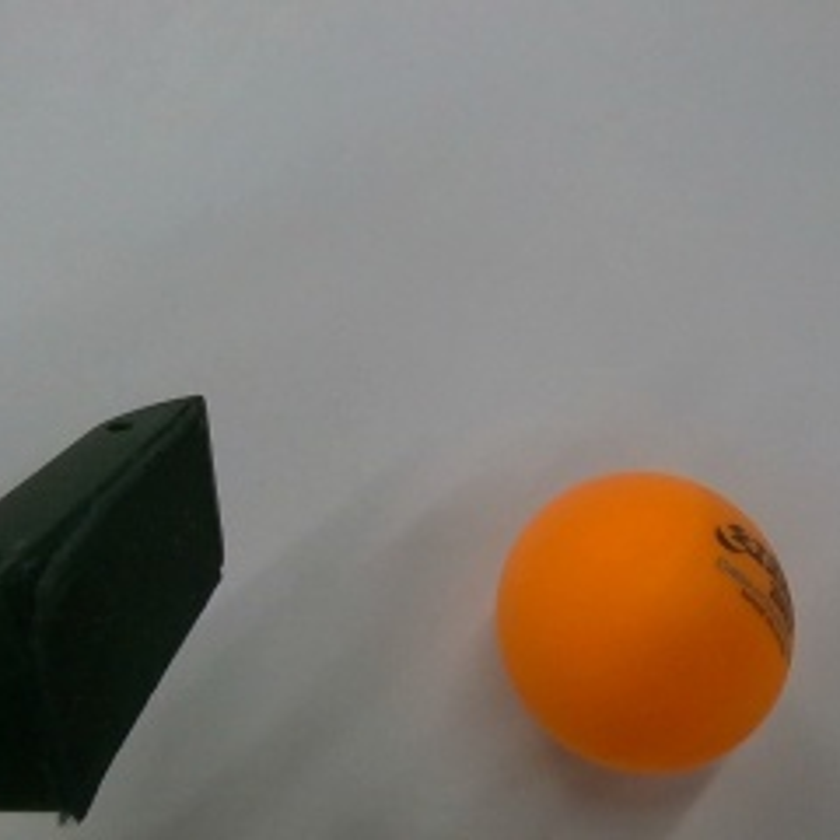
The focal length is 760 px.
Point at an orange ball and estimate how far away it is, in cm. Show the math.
Location: (645, 603)
Edges: (645, 474), (645, 771)
Size in the image = 771 - 474 = 297 px
True size ≈ 3.8 cm
Distance = focal length * true size / size in the image = 760 * 3.8 / 297 = 9.7 cm
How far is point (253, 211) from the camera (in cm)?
16.0
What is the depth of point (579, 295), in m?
0.158
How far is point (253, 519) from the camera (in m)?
0.128
